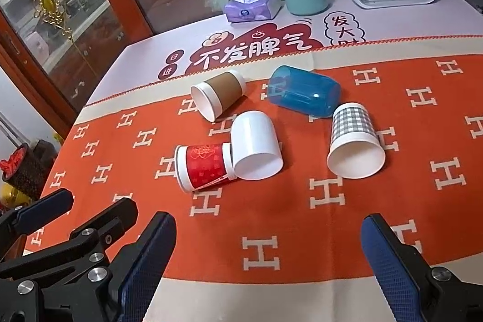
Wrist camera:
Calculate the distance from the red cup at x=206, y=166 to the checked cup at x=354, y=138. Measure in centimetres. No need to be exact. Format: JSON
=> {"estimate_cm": 20}
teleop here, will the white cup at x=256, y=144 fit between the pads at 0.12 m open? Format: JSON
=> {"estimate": true}
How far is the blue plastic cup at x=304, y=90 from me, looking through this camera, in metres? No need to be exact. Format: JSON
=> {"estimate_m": 0.43}
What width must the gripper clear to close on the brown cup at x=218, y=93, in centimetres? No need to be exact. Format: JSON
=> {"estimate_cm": 6}
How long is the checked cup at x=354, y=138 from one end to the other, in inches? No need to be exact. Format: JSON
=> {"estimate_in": 4}
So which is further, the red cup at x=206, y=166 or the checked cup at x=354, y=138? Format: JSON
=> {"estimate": "red cup"}
